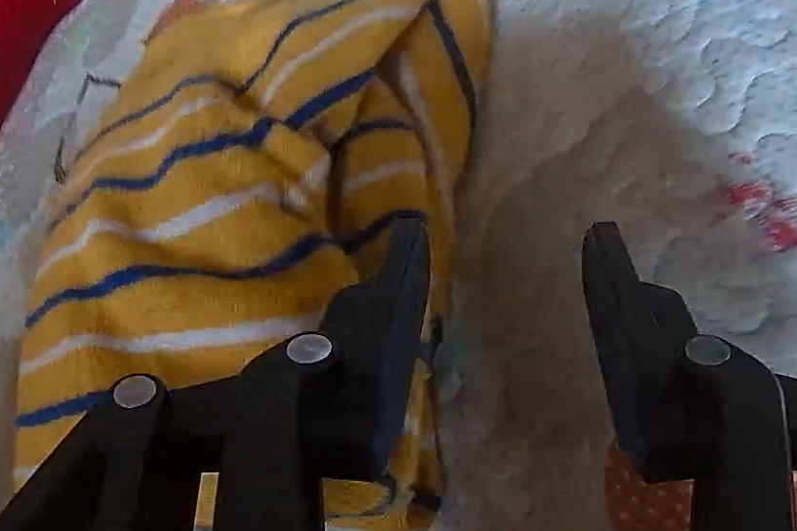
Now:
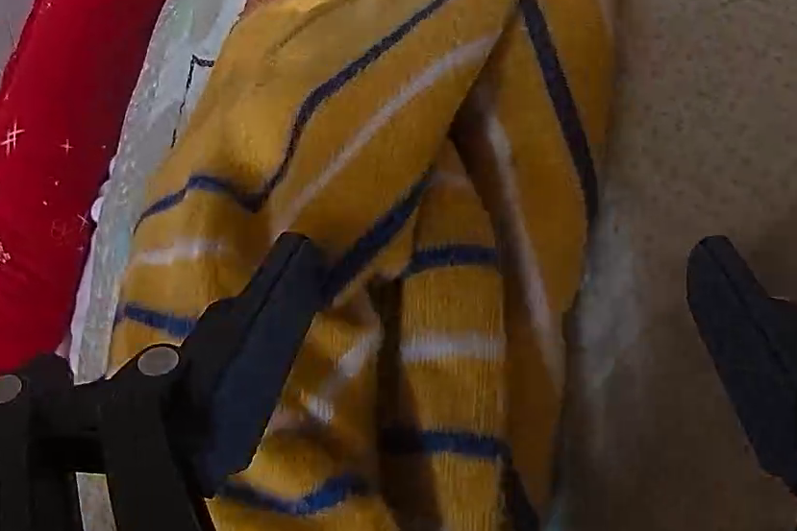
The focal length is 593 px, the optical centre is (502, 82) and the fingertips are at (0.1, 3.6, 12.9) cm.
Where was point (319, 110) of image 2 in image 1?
[293, 32]
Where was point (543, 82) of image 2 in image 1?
[443, 47]
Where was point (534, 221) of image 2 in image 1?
[439, 116]
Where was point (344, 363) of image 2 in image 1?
[308, 177]
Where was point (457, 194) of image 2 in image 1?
[384, 97]
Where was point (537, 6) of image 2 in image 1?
[439, 8]
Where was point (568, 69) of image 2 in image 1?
[459, 43]
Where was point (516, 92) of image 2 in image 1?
[422, 53]
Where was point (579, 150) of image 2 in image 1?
[466, 88]
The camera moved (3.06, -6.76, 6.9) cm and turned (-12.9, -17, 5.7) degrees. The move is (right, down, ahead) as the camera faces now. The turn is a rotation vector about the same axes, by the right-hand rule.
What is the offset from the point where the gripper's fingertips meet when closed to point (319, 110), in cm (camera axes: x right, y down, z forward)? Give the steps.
In image 1: (293, 32)
Lens distortion: small
With the camera's turn undone = (293, 32) rotated by (12.9, 17, -5.7) degrees = (462, -89)
Disparity in y = -89 - 110 = -199 px
Pixels from centre = -89 - 82 = -171 px
Depth = (focal length * move down - pixels from centre * move ahead) / disparity = (593 * (-6.76) - (-171) * 6.9) / (-199) = (-4008.68 - (-1179.9)) / (-199) = -2828.78 / (-199) = 14.2 cm
Right of the camera = (x - centre x) * depth / focal length = (319 - 502) * 14.2 / 593 = -4.4 cm
Down from the camera = (y - centre y) * depth / focal length = (110 - 82) * 14.2 / 593 = 0.7 cm
Offset = (right, down, depth) - fingertips = (-4.4, 0.7, 14.2) - (0.1, 3.6, 12.9) = (-4.5, -2.9, 1.3) cm
Between the fingers? no
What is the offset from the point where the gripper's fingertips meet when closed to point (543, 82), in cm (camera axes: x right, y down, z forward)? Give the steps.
In image 1: (443, 47)
Lens distortion: small
With the camera's turn undone = (443, 47) rotated by (12.9, 17, -5.7) degrees = (612, -96)
Disparity in y = -96 - 82 = -178 px
Pixels from centre = -96 - 82 = -178 px
Depth = (focal length * move down - pixels from centre * move ahead) / disparity = (593 * (-6.76) - (-178) * 6.9) / (-178) = (-4008.68 - (-1228.2)) / (-178) = -2780.48 / (-178) = 15.6 cm
Right of the camera = (x - centre x) * depth / focal length = (543 - 502) * 15.6 / 593 = 1.1 cm
Down from the camera = (y - centre y) * depth / focal length = (82 - 82) * 15.6 / 593 = 0.0 cm
Offset = (right, down, depth) - fingertips = (1.1, 0.0, 15.6) - (0.1, 3.6, 12.9) = (1.0, -3.6, 2.7) cm
Between the fingers? no
